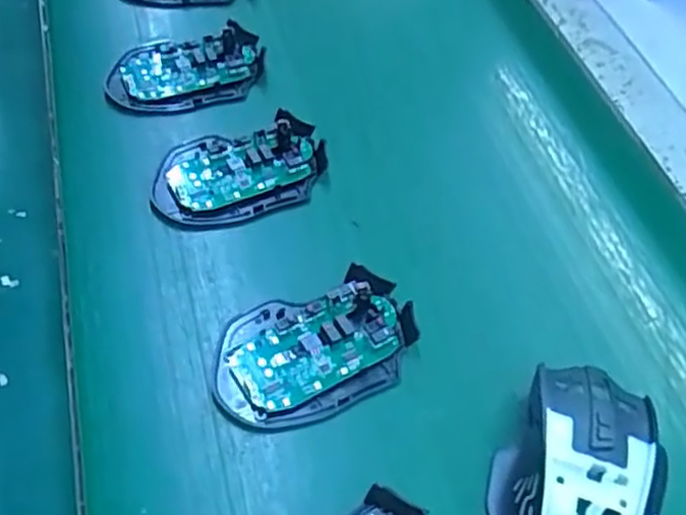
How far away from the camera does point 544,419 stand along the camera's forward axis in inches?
14.11

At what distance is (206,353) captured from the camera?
1.285ft

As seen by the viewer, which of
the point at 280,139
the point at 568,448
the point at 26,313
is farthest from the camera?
the point at 280,139

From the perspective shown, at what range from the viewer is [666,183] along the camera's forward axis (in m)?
0.517

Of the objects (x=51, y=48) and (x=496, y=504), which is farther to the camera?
(x=51, y=48)

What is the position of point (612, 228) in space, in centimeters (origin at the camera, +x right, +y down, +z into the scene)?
(17.2, -1.9, 48.8)

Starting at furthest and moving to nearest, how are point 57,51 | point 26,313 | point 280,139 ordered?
point 57,51 → point 280,139 → point 26,313

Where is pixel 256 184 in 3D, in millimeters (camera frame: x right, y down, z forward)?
(-56, -47, 457)

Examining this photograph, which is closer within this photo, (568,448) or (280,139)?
(568,448)

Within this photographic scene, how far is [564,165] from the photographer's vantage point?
51.3 cm

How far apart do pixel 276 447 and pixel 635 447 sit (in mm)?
172

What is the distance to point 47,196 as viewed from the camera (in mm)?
439

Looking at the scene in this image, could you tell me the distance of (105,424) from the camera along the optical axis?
36.5 cm

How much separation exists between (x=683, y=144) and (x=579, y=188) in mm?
98

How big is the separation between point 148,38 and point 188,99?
7.9 centimetres

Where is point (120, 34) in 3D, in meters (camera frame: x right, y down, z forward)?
(-0.171, -0.171, 0.535)

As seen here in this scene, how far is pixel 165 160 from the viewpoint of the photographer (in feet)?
1.514

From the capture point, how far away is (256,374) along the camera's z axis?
1.247ft

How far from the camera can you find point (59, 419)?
364mm

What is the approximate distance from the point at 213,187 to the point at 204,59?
0.122m

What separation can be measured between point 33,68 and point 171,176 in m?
0.148

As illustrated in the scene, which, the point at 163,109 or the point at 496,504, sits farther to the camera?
the point at 163,109

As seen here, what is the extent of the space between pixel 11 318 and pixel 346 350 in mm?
189
